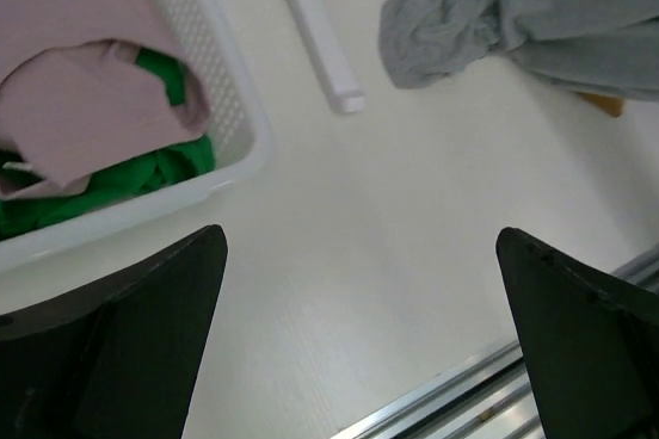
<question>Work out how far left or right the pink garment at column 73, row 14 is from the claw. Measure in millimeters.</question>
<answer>223 mm left</answer>
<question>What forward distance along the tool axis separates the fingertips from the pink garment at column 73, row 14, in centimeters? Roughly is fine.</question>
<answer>23 cm</answer>
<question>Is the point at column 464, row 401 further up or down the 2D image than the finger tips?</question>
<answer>down</answer>
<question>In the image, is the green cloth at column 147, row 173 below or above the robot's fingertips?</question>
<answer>above</answer>
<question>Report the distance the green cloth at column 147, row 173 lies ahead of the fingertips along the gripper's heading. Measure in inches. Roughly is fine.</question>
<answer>6 in</answer>
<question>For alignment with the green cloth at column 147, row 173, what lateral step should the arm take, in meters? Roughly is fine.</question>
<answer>0.17 m left</answer>
